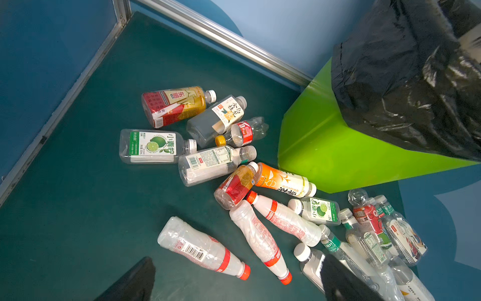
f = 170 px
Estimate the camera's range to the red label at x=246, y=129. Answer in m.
0.439 m.
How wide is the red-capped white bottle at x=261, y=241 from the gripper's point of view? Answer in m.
0.051 m.
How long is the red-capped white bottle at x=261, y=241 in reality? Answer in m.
0.209 m.
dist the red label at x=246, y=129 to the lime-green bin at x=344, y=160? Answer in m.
0.249 m.
